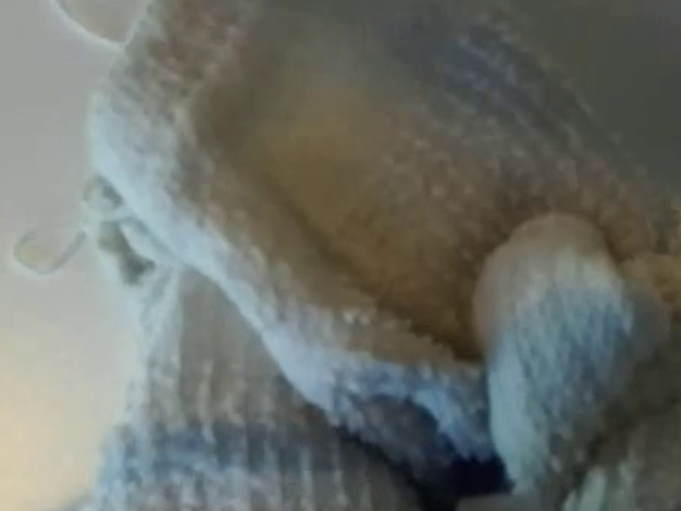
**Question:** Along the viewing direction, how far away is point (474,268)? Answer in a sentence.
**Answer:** Point (474,268) is at a depth of 5.8 in.

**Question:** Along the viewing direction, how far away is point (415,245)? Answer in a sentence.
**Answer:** Point (415,245) is at a depth of 5.8 in.

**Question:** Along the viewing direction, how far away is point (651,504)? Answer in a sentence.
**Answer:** Point (651,504) is at a depth of 4.8 in.

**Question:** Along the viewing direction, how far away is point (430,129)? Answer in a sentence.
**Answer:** Point (430,129) is at a depth of 6.0 in.

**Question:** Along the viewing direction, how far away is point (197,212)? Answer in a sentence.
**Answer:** Point (197,212) is at a depth of 5.6 in.

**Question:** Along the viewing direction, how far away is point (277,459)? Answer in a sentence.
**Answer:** Point (277,459) is at a depth of 5.4 in.

